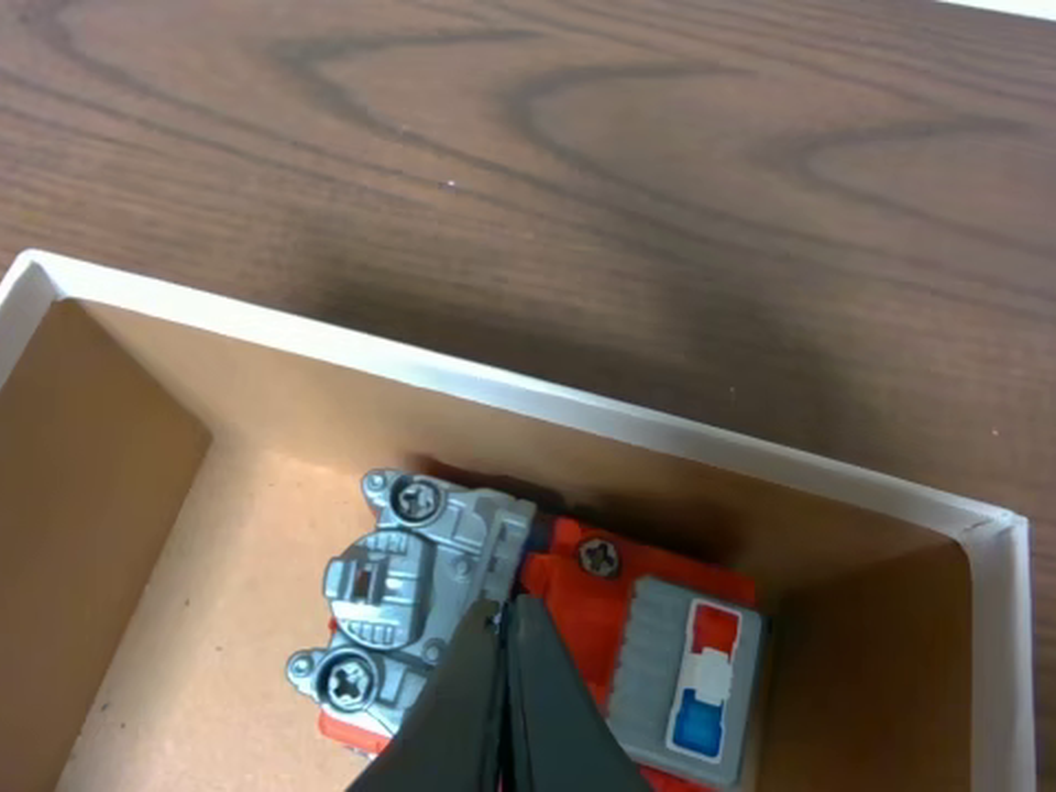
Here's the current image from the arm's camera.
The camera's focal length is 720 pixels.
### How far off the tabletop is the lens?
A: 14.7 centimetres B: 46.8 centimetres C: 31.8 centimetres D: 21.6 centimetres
D

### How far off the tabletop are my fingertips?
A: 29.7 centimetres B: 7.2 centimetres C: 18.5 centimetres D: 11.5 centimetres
D

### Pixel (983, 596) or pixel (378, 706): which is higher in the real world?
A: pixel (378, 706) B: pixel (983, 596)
B

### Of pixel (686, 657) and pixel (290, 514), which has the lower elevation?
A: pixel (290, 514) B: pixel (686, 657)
A

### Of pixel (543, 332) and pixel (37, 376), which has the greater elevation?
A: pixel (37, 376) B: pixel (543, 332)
A

